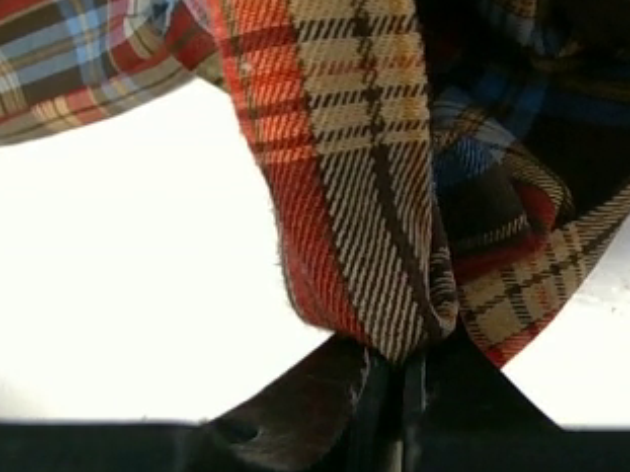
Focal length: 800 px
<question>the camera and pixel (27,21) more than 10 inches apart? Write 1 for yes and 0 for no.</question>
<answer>1</answer>
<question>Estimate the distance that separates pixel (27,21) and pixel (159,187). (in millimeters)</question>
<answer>98</answer>
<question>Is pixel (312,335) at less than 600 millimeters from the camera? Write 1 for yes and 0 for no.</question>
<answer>1</answer>
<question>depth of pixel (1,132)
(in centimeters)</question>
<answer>41.9</answer>
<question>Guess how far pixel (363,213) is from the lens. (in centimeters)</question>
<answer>11.1</answer>
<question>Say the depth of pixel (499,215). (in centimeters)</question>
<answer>15.1</answer>
